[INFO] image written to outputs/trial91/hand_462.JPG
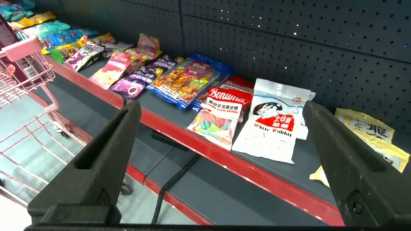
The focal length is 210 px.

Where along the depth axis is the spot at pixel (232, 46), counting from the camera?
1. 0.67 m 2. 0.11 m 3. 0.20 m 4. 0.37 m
1.

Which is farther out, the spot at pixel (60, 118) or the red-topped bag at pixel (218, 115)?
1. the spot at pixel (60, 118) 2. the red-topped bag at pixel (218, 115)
1.

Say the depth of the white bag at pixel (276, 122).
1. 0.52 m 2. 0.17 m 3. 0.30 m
1.

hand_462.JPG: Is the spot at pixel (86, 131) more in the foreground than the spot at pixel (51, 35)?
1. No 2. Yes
1.

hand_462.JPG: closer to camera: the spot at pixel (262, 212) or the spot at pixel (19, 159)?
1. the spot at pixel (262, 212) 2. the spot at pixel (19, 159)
1.

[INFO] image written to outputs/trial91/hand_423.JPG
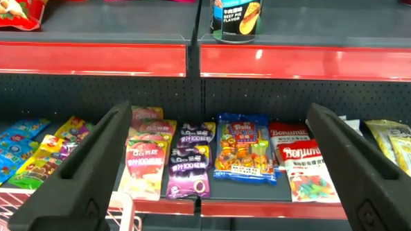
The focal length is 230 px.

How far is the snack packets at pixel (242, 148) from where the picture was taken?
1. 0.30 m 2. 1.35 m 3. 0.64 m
3.

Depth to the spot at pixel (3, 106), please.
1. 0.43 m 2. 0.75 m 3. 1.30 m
2.

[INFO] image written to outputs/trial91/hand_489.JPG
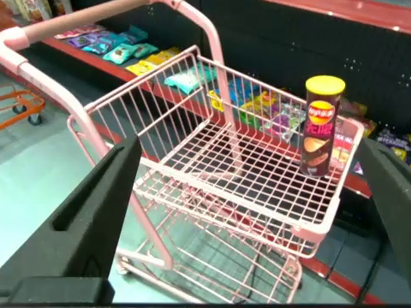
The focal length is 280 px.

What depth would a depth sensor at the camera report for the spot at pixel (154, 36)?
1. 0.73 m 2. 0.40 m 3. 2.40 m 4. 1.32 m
4.

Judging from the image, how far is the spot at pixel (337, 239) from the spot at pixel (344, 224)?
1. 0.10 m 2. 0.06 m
2.

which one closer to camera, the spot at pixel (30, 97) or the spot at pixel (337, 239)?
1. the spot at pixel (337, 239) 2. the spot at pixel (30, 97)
1.

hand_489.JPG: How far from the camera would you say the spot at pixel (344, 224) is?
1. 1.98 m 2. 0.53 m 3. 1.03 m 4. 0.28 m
3.

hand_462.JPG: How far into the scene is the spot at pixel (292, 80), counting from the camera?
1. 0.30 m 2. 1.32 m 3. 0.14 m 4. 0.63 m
4.

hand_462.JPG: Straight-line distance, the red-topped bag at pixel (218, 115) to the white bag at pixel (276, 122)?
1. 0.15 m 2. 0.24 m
1.

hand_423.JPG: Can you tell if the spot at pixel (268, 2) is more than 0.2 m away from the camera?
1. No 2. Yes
2.

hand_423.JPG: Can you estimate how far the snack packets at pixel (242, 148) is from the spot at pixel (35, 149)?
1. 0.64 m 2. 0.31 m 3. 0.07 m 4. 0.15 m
1.

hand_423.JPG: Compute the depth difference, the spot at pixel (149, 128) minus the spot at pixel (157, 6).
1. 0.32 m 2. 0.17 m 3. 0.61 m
1.

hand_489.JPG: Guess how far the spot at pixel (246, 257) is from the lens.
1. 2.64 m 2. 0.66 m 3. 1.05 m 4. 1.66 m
3.

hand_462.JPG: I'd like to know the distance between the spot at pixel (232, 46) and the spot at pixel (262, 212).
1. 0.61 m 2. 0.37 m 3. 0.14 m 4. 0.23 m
1.

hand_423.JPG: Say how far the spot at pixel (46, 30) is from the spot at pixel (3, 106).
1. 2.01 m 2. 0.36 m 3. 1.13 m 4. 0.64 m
4.

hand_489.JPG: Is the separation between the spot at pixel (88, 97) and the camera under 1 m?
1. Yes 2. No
2.

